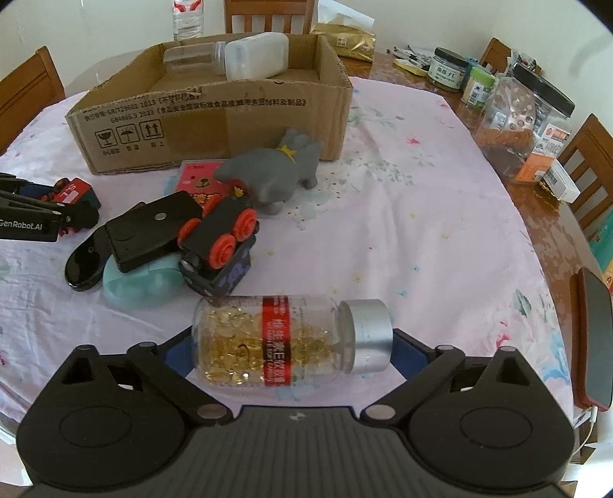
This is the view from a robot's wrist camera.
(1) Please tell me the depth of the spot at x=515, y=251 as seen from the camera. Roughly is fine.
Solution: 21 cm
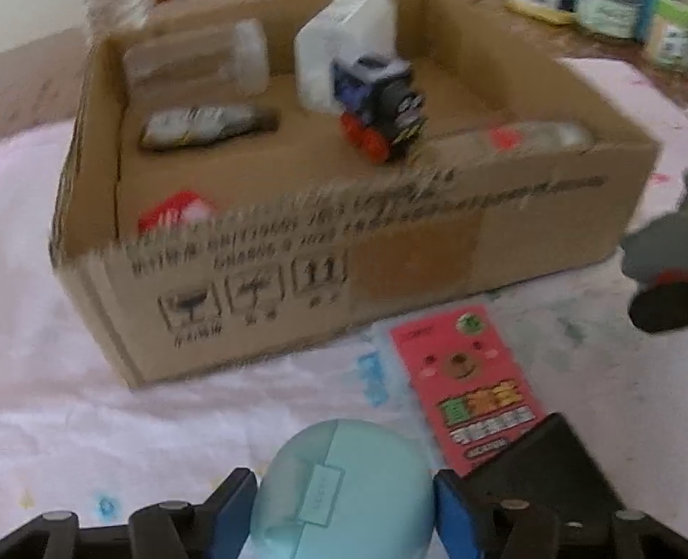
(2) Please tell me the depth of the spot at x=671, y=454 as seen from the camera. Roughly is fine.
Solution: 19 cm
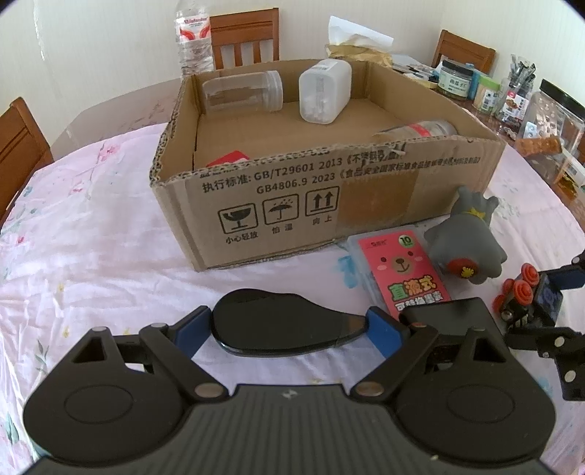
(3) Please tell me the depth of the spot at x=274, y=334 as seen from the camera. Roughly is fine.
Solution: 13 cm
